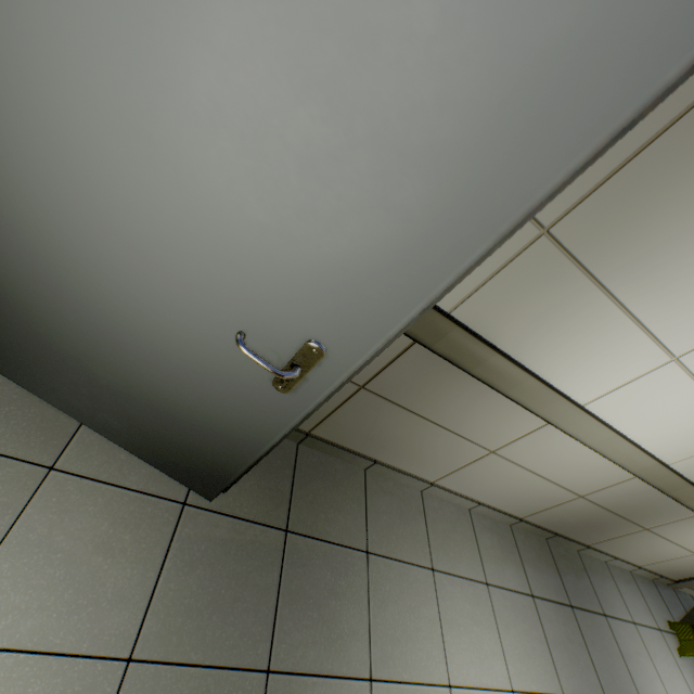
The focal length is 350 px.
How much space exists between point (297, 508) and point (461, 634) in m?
1.18

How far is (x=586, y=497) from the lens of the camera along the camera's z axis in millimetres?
2512

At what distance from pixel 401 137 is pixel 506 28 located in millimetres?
203

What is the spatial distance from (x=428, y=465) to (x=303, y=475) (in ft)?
2.73

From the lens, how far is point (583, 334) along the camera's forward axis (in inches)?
57.9

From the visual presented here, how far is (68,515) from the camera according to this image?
1243 millimetres

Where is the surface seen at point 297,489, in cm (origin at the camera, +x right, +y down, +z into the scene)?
(-26, 76, 186)

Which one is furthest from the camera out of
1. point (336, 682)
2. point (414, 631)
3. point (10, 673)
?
point (414, 631)

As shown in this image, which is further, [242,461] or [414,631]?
[414,631]

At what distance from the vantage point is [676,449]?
2066mm

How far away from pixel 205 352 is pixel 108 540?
85 centimetres

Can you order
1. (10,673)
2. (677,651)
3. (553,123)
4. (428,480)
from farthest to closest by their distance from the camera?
(677,651) → (428,480) → (10,673) → (553,123)

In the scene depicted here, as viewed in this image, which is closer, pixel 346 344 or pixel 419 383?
pixel 346 344

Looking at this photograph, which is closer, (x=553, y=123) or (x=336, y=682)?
(x=553, y=123)

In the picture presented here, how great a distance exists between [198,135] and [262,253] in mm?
259

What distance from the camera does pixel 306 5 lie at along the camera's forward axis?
0.56 m

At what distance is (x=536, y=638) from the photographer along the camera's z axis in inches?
88.7

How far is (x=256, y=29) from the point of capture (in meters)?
0.59

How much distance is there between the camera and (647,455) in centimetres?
203

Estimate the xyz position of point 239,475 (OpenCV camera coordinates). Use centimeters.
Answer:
(-42, 50, 136)

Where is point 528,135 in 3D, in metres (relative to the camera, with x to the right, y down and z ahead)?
(0.31, -0.36, 0.59)

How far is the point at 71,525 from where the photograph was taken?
123 cm

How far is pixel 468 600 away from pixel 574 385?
57.5 inches
